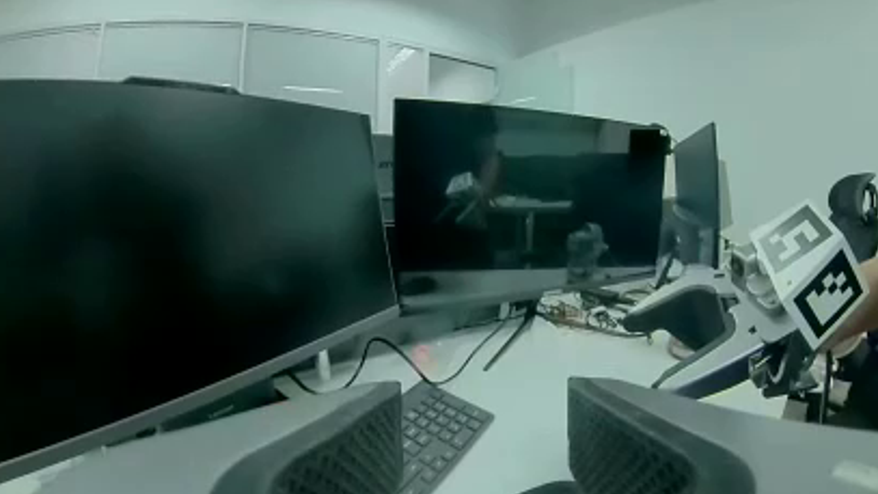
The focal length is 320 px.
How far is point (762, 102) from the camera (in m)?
1.998
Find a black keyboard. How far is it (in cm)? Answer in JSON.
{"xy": [443, 426], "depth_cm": 39.0}
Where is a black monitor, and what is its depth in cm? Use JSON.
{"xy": [512, 203], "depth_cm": 58.9}
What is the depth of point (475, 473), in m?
0.331
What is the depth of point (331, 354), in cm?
52.1
